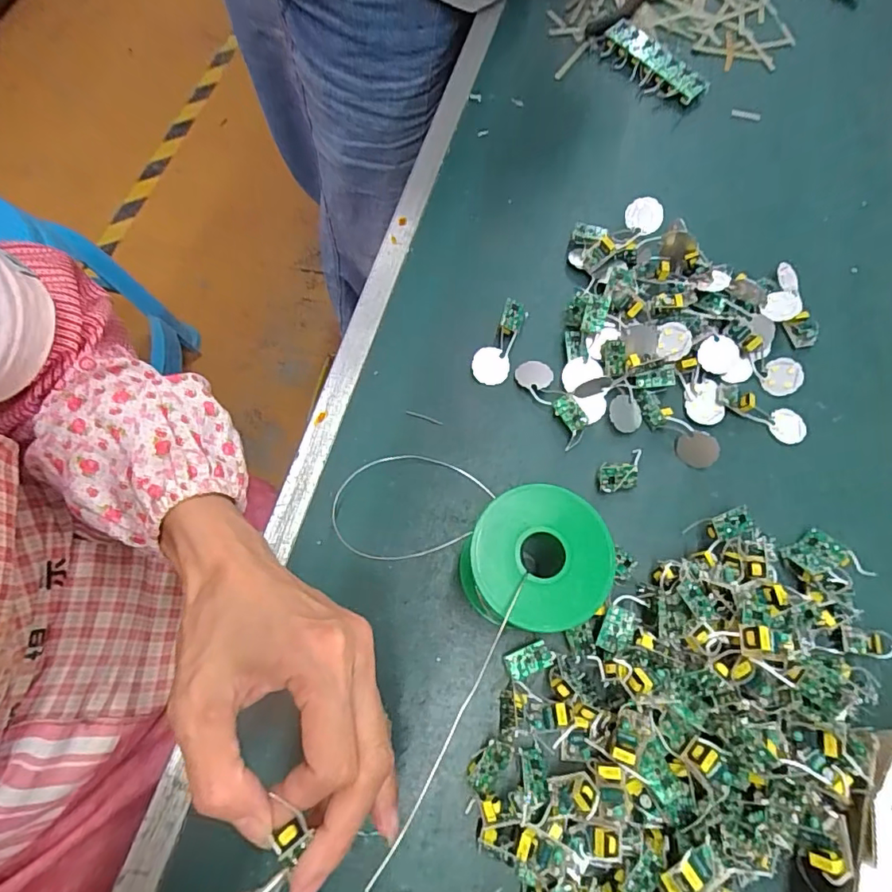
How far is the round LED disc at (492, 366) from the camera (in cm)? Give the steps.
Endpoints: (489, 346), (489, 386)
Physical span ≈ 2.7 cm
Apparent span = 386 − 346 = 40 px
Focal length ≈ 530 px
Depth = focal length × physical span / apparent span = 530 × 2.7 / 40 = 35.8 cm
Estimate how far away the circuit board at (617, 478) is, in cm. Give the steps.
Endpoints: (596, 478), (637, 478)
Physical span ≈ 2.6 cm
Apparent span = 637 − 596 = 41 px
Depth = focal length × physical span / apparent span = 530 × 2.6 / 41 = 33.6 cm
